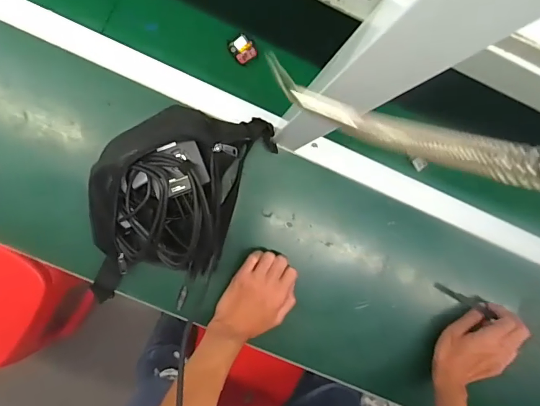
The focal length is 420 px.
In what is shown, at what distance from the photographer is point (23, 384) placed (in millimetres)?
1243

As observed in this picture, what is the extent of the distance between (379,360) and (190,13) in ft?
1.98

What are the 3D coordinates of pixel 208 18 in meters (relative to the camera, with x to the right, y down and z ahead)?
(-0.093, -0.274, 0.612)

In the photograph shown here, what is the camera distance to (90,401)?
126.4 cm

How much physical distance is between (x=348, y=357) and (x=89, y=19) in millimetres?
651

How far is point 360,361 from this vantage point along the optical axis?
670 mm

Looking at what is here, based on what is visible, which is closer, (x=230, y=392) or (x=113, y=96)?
(x=113, y=96)

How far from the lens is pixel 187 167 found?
0.49 m

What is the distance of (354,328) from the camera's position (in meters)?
0.68

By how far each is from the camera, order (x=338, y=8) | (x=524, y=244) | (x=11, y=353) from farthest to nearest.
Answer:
(x=11, y=353) > (x=524, y=244) > (x=338, y=8)

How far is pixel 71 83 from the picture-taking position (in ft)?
1.96

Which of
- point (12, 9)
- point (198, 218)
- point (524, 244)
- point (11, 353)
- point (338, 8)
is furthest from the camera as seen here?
point (11, 353)

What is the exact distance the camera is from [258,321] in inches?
23.79

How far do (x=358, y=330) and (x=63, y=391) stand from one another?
40.64 inches

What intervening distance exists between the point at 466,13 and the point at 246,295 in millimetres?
492

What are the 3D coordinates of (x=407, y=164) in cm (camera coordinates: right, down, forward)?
(21.6, -6.1, 66.4)

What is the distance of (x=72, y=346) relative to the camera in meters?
1.22

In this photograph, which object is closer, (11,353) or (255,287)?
(255,287)

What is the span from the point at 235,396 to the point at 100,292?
490 millimetres

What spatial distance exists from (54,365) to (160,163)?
1.06m

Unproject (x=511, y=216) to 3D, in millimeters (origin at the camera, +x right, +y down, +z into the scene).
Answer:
(534, 29, 944)

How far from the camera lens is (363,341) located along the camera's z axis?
0.67 meters
